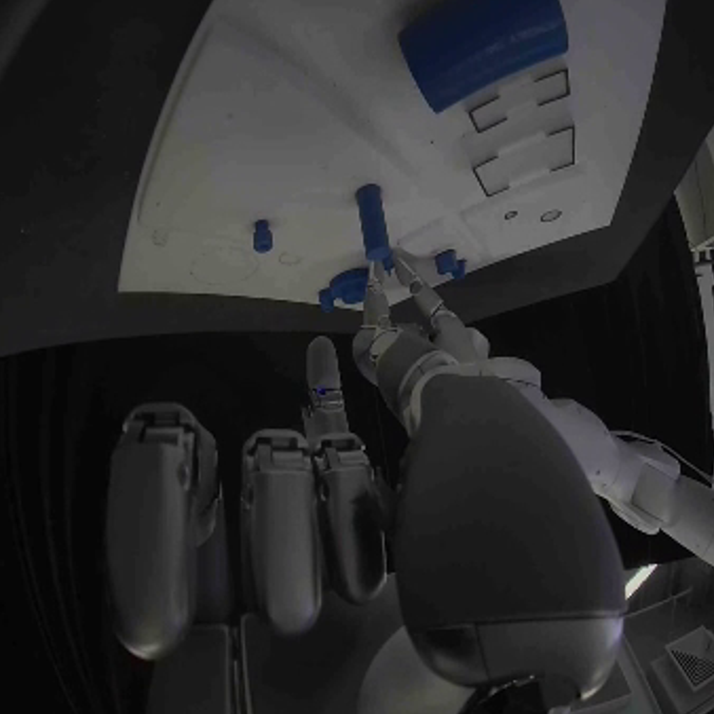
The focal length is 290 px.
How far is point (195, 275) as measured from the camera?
0.241m

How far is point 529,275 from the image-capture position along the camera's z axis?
451mm

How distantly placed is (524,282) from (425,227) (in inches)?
13.28

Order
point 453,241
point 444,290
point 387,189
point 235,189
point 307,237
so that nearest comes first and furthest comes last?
point 235,189 < point 387,189 < point 307,237 < point 453,241 < point 444,290

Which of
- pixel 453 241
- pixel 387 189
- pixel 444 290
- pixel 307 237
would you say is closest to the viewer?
pixel 387 189

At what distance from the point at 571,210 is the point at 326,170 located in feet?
0.824

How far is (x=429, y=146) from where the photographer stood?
0.165 metres

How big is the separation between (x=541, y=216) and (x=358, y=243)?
0.614ft

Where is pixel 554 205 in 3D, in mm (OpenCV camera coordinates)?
(184, -124, 222)

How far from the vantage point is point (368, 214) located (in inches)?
6.81

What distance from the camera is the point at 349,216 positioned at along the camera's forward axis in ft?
0.675

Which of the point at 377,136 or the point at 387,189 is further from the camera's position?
the point at 387,189

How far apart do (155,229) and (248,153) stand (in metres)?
0.094

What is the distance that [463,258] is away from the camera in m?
0.325

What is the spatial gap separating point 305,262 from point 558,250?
357 mm

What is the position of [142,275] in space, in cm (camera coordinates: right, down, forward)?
(-18.5, -6.2, 20.9)

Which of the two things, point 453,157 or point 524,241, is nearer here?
point 453,157

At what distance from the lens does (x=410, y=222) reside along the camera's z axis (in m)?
0.248

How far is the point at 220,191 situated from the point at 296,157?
45 millimetres

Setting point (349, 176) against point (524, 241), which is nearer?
point (349, 176)

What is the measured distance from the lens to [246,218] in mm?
175

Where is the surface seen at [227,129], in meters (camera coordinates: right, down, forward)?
(-0.061, -0.085, 0.112)

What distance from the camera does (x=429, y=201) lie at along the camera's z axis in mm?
222
